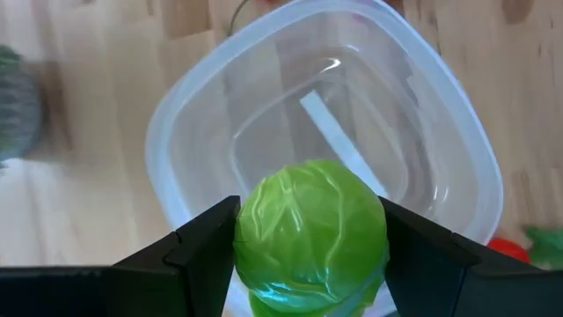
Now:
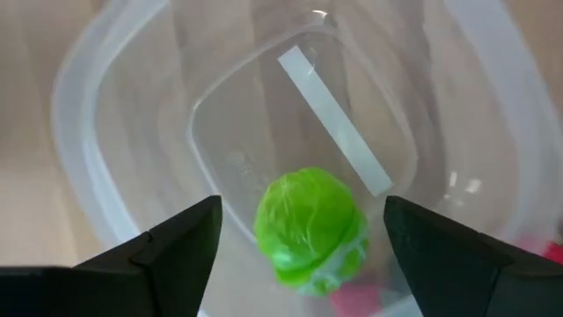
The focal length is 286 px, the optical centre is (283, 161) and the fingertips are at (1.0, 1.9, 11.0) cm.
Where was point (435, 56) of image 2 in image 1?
[421, 104]
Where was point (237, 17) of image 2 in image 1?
[268, 71]
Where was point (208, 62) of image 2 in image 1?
[246, 103]
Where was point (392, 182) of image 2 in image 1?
[389, 195]
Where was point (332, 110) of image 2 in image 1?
[341, 139]
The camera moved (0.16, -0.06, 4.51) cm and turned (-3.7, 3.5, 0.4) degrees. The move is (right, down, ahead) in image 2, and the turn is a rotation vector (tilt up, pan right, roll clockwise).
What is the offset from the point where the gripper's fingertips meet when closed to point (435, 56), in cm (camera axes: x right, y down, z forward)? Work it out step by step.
Same point in image 1: (421, 104)
Lens distortion: small
With the camera's turn undone = (421, 104) rotated by (3.7, -3.5, -0.4) degrees = (401, 85)
Disparity in x = 401 − 435 = -34 px
Pixels from centre = 401 − 283 = 118 px
Depth = (focal length × move right − pixels from centre × move ahead) / disparity = (286 × 0.16 − 118 × 4.51) / (-34) = (45.76 − 532.18) / (-34) = -486.42 / (-34) = 14.3 cm
Right of the camera = (x − centre x) × depth / focal length = (435 − 283) × 14.3 / 286 = 7.6 cm
Down from the camera = (y − centre y) × depth / focal length = (56 − 161) × 14.3 / 286 = -5.2 cm
From the fingertips = (right, down, depth) − fingertips = (7.6, -5.2, 14.3) − (1.0, 1.9, 11.0) = (6.6, -7.1, 3.3) cm
Between the fingers? no
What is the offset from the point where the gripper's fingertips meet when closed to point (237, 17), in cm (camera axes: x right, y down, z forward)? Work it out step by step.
Same point in image 1: (268, 71)
Lens distortion: small
With the camera's turn undone = (268, 71) rotated by (3.7, -3.5, -0.4) degrees = (249, 50)
Disparity in y = 50 − 17 = 33 px
Pixels from centre = 50 − 161 = -111 px
Depth = (focal length × move down − pixels from centre × move ahead) / disparity = (286 × (-0.06) − (-111) × 4.51) / 33 = (-17.16 − (-500.61)) / 33 = 483.45 / 33 = 14.7 cm
Right of the camera = (x − centre x) × depth / focal length = (237 − 283) × 14.7 / 286 = -2.4 cm
Down from the camera = (y − centre y) × depth / focal length = (17 − 161) × 14.7 / 286 = -7.4 cm
From the fingertips = (right, down, depth) − fingertips = (-2.4, -7.4, 14.7) − (1.0, 1.9, 11.0) = (-3.4, -9.3, 3.7) cm
Between the fingers? no
